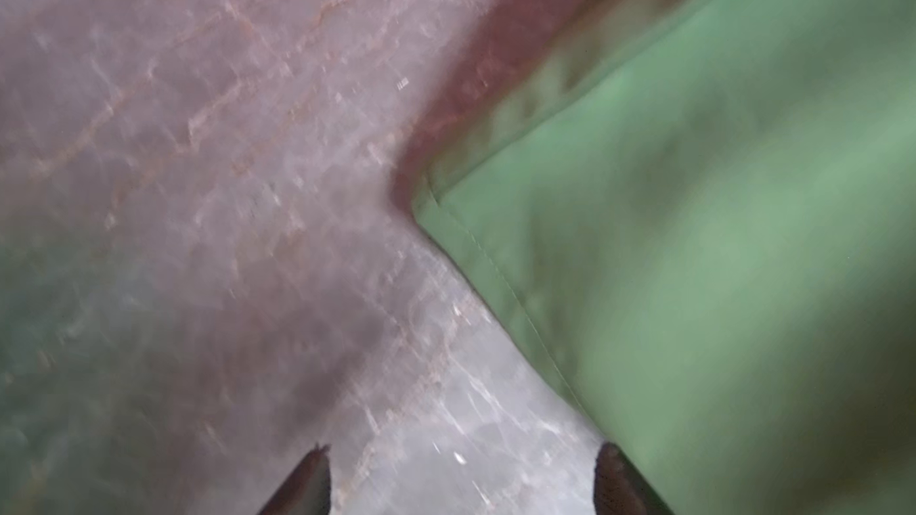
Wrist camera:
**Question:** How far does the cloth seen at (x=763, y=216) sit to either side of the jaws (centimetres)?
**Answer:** right: 8.4 cm

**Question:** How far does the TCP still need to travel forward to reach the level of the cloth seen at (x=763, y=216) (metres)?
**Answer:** 0.049 m

